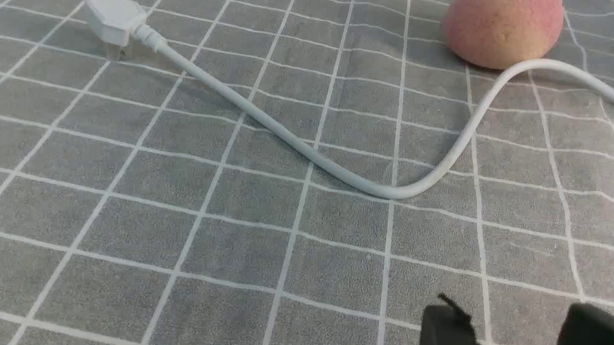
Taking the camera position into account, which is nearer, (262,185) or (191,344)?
(191,344)

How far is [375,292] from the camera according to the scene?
0.26 m

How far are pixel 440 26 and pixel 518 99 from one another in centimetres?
10.4

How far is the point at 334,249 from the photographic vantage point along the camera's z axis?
272 millimetres

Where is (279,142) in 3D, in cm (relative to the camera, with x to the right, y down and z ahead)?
(-1.6, -1.7, 32.5)

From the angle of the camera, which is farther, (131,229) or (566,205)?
(566,205)

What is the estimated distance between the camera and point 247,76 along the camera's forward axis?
371mm

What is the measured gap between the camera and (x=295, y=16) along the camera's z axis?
448mm

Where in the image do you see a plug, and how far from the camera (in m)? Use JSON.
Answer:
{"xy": [112, 17], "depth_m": 0.341}

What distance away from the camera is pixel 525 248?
0.982 feet

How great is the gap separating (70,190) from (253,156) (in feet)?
0.31

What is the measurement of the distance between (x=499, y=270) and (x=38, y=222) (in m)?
0.22

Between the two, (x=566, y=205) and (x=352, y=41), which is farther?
(x=352, y=41)

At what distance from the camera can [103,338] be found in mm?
213

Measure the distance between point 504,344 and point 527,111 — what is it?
0.20 metres

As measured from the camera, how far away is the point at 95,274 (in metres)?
0.23

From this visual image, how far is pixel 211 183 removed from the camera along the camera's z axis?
0.29 m

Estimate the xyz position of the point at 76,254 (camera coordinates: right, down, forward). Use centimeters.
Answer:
(-9.8, 3.5, 24.0)
